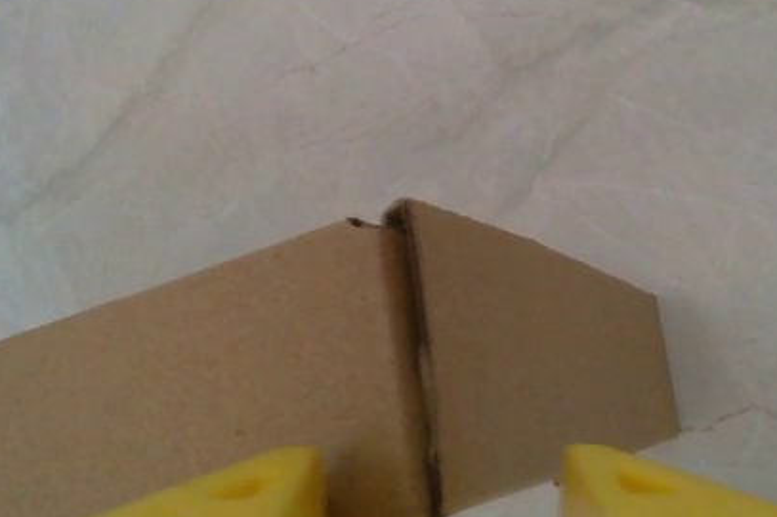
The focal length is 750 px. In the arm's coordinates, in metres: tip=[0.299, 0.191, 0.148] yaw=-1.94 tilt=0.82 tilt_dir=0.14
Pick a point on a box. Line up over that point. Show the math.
Box: pixel (430, 348)
Where the gripper would land: (444, 484)
Error right in the picture ~ -0.002 m
Error up in the picture ~ 0.017 m
Picture right, in the arm's axes = (cos(yaw), sin(yaw)) = (cos(-1.94), sin(-1.94)) = (-0.361, -0.933)
Picture up, in the arm's axes = (-sin(yaw), cos(yaw)) = (0.933, -0.361)
Move = error right * picture right + error up * picture up = -0.002 * (-0.361, -0.933) + 0.017 * (0.933, -0.361) = (0.017, -0.004) m
New position = tip + move = (0.299, 0.191) + (0.017, -0.004) = (0.316, 0.187) m
Length of the move = sqrt(0.017**2 + (-0.004)**2) = 0.017 m
Lined up already (within 0.02 m)? 0.017 < 0.02, so yes
